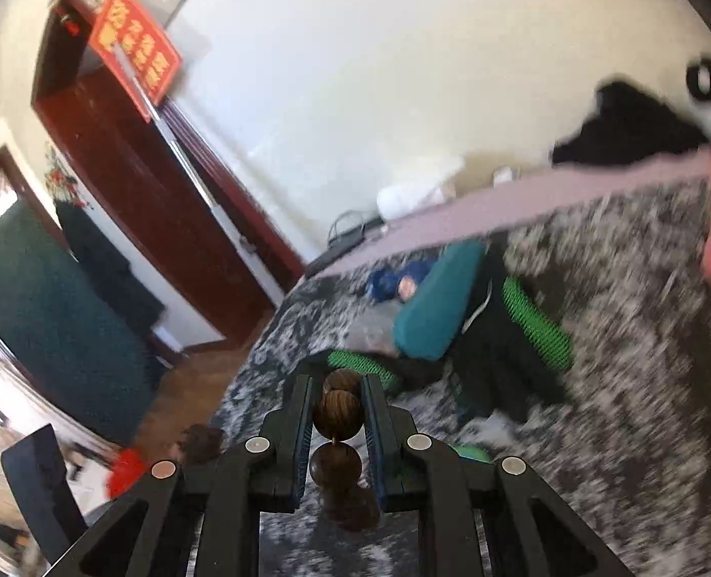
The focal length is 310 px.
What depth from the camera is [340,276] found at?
1.984ft

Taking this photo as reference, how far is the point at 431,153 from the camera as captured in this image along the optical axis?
619mm

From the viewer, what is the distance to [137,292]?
1.86 meters

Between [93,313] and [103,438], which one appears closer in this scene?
[103,438]

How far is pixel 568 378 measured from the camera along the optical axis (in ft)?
0.71

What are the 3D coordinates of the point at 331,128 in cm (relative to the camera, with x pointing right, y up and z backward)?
(-5.0, 37.4, -66.0)

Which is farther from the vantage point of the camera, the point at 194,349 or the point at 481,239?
the point at 194,349

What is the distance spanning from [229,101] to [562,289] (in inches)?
33.10

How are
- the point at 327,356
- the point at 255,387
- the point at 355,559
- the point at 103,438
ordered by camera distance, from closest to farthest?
1. the point at 355,559
2. the point at 327,356
3. the point at 255,387
4. the point at 103,438

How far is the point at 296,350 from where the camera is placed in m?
0.49

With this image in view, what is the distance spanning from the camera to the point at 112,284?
5.666 ft

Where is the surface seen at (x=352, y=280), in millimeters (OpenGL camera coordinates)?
(-5, 14, -560)

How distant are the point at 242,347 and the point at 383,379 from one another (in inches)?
69.82

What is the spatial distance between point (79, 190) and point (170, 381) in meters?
1.63

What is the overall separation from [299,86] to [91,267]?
6.626ft

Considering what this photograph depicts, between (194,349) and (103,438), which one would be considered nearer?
(103,438)

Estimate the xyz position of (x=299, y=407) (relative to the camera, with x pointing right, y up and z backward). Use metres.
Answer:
(-0.018, -0.039, -0.096)

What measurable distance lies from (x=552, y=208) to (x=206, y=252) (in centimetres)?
190.2

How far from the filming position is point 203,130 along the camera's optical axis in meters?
0.77

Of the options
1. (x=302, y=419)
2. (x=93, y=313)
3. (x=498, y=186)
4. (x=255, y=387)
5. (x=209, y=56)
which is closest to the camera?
(x=302, y=419)

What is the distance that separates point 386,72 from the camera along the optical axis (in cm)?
52.3

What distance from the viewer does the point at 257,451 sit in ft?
0.23

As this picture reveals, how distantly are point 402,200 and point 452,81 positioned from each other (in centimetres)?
27.6
